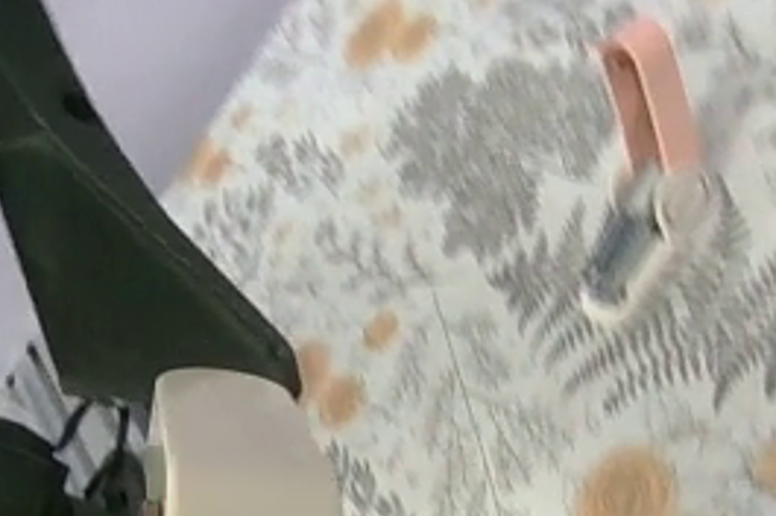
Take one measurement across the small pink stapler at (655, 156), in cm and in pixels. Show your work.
Real span ≈ 10.0 cm
Edges: (642, 304), (667, 32)
Span in pixels = √((667 - 642)² + (304 - 32)²) = 273 px
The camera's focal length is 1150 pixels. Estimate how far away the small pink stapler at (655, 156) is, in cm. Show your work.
Distance from the camera = focal length × real span / span in pixels = 1150 × 10.0 / 273 = 42.1 cm
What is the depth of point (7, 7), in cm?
24.2
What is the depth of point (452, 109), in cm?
58.0
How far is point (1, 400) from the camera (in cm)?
87.6
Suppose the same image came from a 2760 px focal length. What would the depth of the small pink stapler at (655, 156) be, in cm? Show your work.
Distance from the camera = focal length × real span / span in pixels = 2760 × 10.0 / 273 = 101.1 cm
